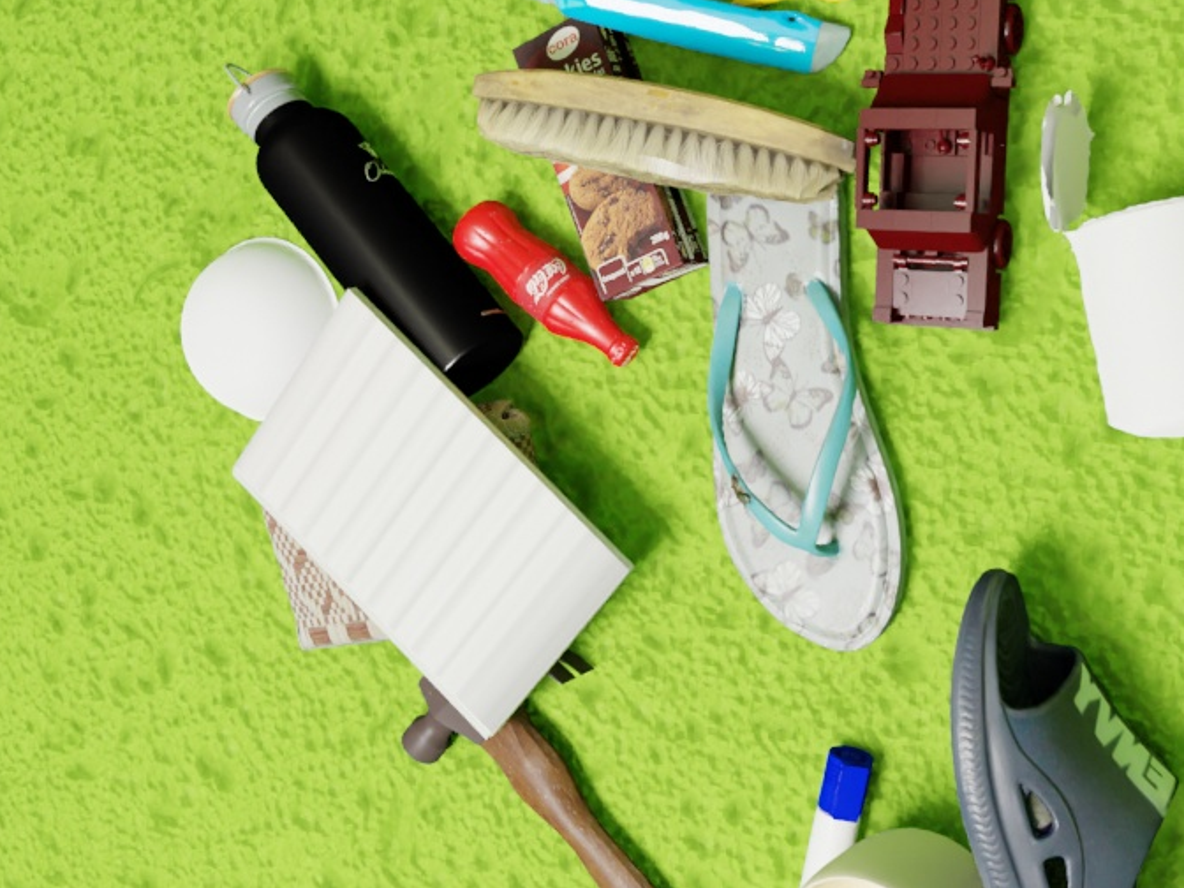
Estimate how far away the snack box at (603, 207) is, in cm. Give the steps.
Opposite edges: (559, 22), (658, 286)
Real span parallel to the image plane ~ 14.7 cm
Span in the image = sqrt((658 - 559)**2 + (286 - 22)**2) = 282 px
Focal length ~ 1620 px
Depth = focal length * real span / span in the image = 1620 * 14.7 / 282 = 84.4 cm
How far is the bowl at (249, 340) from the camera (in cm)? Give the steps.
Opposite edges: (300, 247), (206, 393)
Real span parallel to the image plane ~ 10.1 cm
Span in the image = sqrt((300 - 206)**2 + (393 - 247)**2) = 174 px
Depth = focal length * real span / span in the image = 1620 * 10.1 / 174 = 94.0 cm
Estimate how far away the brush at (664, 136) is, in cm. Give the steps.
Opposite edges: (474, 95), (853, 170)
Real span parallel to the image plane ~ 18.7 cm
Span in the image = sqrt((853 - 474)**2 + (170 - 95)**2) = 386 px
Depth = focal length * real span / span in the image = 1620 * 18.7 / 386 = 78.5 cm
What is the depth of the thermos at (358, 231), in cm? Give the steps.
Opposite edges: (242, 76), (490, 381)
Real span parallel to the image plane ~ 21.7 cm
Span in the image = sqrt((490 - 242)**2 + (381 - 76)**2) = 393 px
Depth = focal length * real span / span in the image = 1620 * 21.7 / 393 = 89.5 cm
